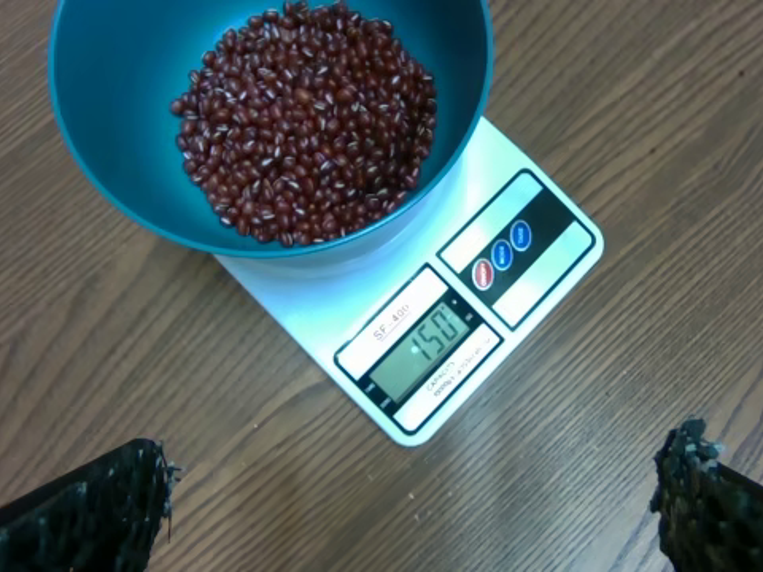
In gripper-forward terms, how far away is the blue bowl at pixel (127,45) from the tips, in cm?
17.8 centimeters
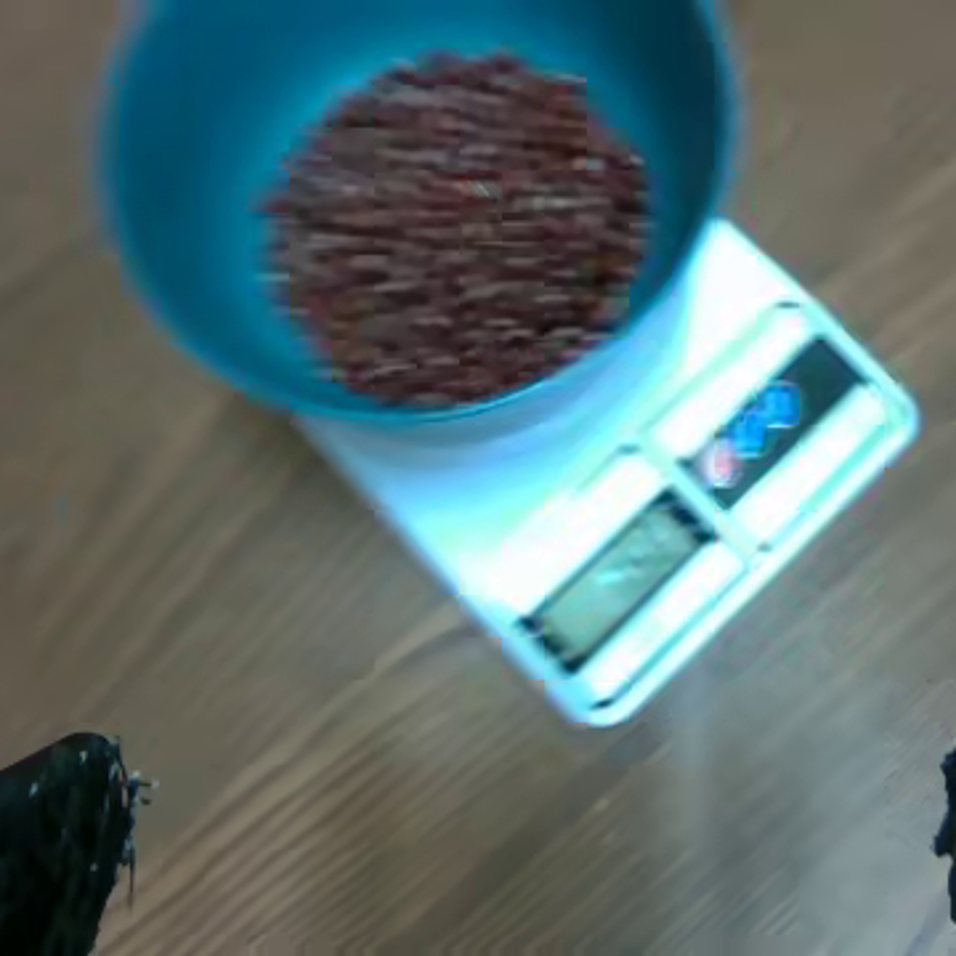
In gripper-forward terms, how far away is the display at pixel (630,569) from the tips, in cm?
16.6 centimeters
